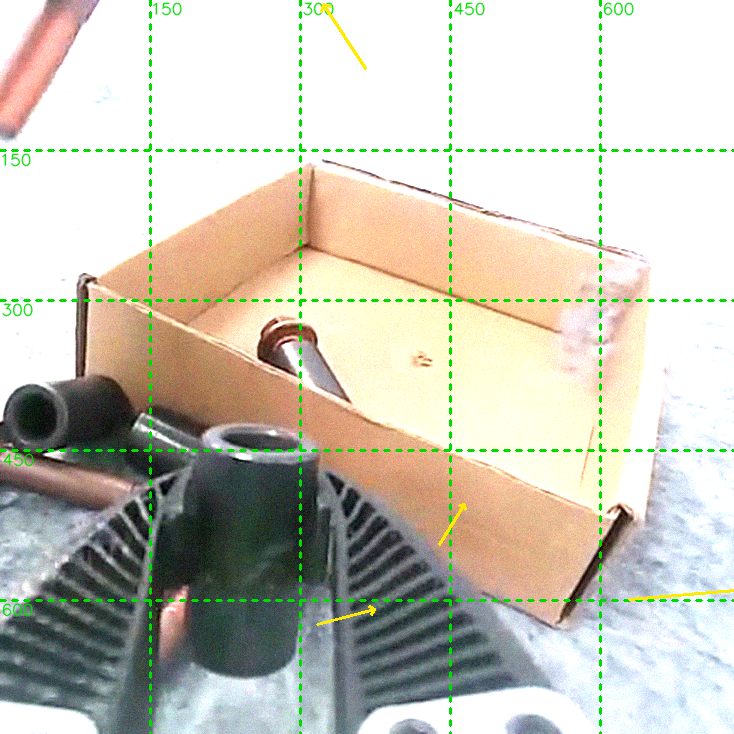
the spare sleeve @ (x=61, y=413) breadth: 17 millimetres.
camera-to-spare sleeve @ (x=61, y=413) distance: 188 millimetres.
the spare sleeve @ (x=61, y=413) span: 35 millimetres.
